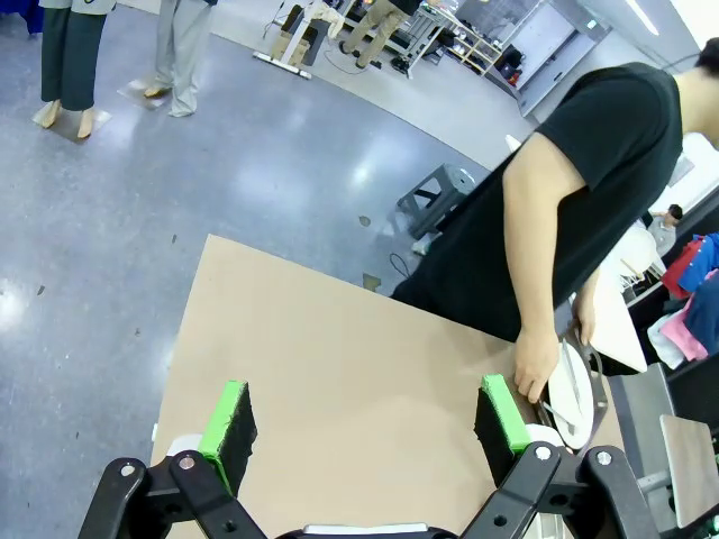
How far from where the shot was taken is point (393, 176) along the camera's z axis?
2.610m

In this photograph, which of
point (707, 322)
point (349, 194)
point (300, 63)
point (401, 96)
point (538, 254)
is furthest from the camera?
point (401, 96)

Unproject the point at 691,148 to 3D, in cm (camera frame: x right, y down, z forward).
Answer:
(456.9, -174.8, 404.7)

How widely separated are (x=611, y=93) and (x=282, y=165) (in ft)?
5.859

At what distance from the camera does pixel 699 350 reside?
4.909 ft

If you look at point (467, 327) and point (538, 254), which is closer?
point (538, 254)

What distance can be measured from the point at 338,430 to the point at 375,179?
6.934 ft

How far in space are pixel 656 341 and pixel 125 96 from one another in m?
3.110

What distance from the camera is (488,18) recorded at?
16.960 feet

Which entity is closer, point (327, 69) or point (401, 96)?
point (327, 69)

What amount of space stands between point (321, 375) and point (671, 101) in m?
0.747

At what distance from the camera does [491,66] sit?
5.794 meters

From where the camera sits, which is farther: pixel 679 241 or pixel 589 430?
pixel 679 241

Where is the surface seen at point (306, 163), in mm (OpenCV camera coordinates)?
(-292, -628, 2201)

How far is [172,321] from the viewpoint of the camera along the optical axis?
131.1 cm

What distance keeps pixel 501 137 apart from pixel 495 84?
8.020 ft

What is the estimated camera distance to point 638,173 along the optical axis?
1.846 ft

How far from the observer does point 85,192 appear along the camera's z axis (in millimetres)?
1377

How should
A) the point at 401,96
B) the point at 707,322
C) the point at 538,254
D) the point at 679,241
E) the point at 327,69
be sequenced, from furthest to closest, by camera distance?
the point at 679,241 > the point at 401,96 > the point at 327,69 > the point at 707,322 > the point at 538,254

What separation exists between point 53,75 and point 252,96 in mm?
1265

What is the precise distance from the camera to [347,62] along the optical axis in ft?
11.153

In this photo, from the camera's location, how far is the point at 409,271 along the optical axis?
84.72 inches

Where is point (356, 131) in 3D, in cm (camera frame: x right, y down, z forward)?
(-1.3, -99.6, 269.8)
